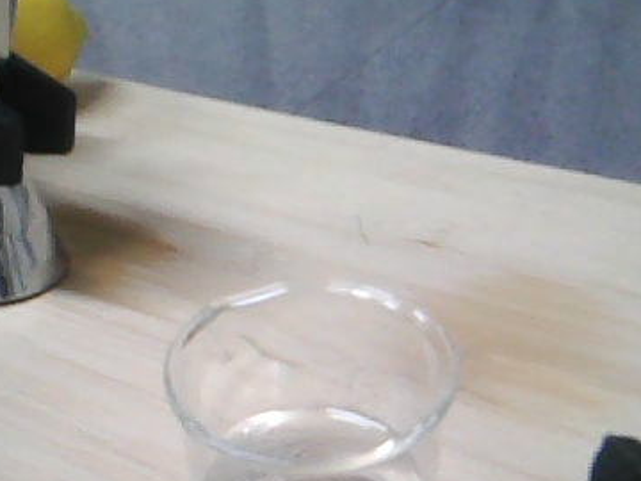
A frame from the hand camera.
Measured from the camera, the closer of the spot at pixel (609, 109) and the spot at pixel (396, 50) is the spot at pixel (609, 109).
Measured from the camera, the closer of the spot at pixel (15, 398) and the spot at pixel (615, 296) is the spot at pixel (15, 398).
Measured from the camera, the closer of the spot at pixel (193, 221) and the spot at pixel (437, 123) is the spot at pixel (193, 221).
